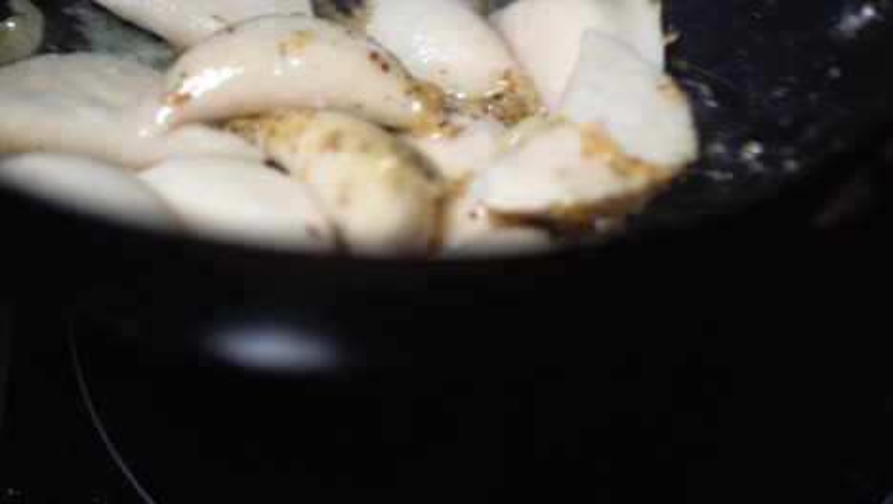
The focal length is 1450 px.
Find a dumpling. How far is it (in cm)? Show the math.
Location: (243, 203)
Endpoints: (142, 172), (334, 233)
Size in the image = √((334 − 142)² + (233 − 172)²) = 201 px
True size ≈ 5.1 cm
Distance from the camera = focal length × true size / size in the image = 1450 × 5.1 / 201 = 36.8 cm
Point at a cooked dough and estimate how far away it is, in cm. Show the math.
Location: (292, 75)
Endpoints: (168, 73), (439, 94)
Size in the image = √((439 − 168)² + (94 − 73)²) = 272 px
True size ≈ 7.6 cm
Distance from the camera = focal length × true size / size in the image = 1450 × 7.6 / 272 = 40.5 cm
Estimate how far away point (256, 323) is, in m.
0.320
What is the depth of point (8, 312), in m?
0.432
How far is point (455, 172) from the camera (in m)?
0.400
